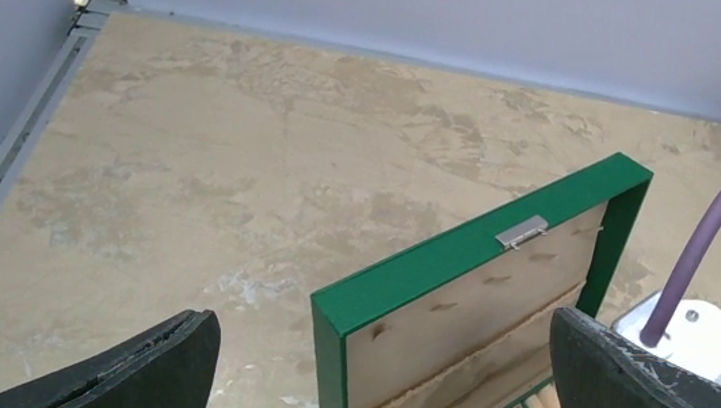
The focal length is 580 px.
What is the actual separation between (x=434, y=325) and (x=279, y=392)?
0.18 meters

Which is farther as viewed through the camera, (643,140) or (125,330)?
(643,140)

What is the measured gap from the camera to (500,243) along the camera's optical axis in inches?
11.60

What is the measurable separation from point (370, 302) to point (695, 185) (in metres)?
0.58

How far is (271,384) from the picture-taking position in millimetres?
460

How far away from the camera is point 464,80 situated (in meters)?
0.73

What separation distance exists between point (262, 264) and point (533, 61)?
45.4 centimetres

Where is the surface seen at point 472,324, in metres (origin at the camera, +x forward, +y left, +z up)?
(0.360, -0.071, -0.076)

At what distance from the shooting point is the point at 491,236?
29.9cm

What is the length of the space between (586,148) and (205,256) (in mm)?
456

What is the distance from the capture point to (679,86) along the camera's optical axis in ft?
2.48

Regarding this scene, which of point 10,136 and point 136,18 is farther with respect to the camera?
point 136,18

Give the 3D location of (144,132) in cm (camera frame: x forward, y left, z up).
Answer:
(60.3, 21.3, 7.1)

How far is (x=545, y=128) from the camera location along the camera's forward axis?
69.9 centimetres

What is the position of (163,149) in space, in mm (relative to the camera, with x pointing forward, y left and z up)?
(593, 192, 53)

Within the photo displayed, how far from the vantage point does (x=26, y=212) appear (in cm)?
52.8

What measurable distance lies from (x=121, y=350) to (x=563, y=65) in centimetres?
74.1

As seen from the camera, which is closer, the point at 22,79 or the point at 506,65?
the point at 22,79

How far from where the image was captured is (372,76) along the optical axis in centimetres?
71.1

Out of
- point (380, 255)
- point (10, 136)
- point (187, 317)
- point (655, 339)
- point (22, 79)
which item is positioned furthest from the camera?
point (22, 79)

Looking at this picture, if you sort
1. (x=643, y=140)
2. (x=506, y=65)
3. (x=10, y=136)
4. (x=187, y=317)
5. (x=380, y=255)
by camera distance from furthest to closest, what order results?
(x=506, y=65), (x=643, y=140), (x=10, y=136), (x=380, y=255), (x=187, y=317)

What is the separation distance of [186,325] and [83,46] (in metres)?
0.66

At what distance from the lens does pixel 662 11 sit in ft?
2.22
